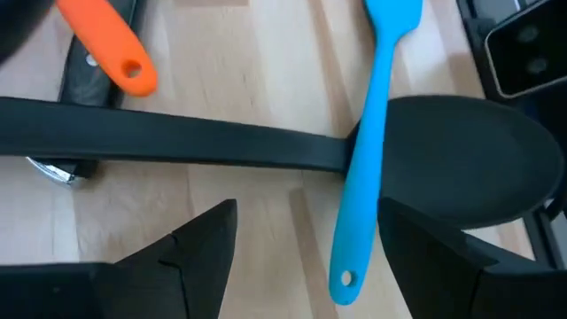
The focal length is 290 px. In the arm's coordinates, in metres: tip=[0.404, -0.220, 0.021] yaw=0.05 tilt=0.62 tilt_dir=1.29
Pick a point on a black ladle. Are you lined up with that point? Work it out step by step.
Black ladle: pixel (265, 145)
Spot straight below the gripper: (292, 216)
Error right in the picture ≈ -0.018 m
Error up in the picture ≈ 0.028 m
Picture right, in the arm's axes = (cos(yaw), sin(yaw)) = (cos(0.05), sin(0.05)) = (0.999, 0.050)
Picture up, in the arm's axes = (-sin(yaw), cos(yaw)) = (-0.050, 0.999)
Move = error right × picture right + error up × picture up = -0.018 × (0.999, 0.050) + 0.028 × (-0.050, 0.999) = (-0.019, 0.027) m
New position = tip + move = (0.404, -0.220) + (-0.019, 0.027) = (0.385, -0.193) m
Length of the move = √((-0.019)² + 0.027²) = 0.033 m
Lined up (within 0.02 m)? 0.033 ≥ 0.02, so no
